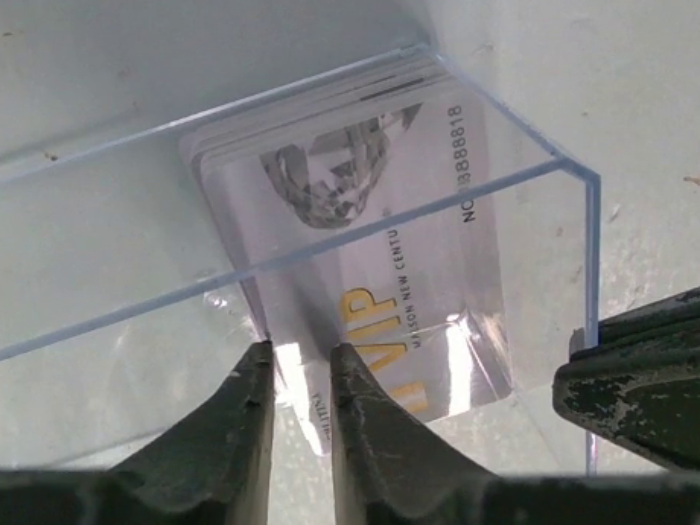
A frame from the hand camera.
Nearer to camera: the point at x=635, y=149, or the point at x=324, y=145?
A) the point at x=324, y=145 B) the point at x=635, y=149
A
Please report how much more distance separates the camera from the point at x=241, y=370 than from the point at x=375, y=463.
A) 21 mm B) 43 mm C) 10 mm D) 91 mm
B
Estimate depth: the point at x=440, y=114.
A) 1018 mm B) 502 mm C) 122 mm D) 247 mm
C
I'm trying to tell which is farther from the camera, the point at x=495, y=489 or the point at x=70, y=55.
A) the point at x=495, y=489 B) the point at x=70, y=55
B
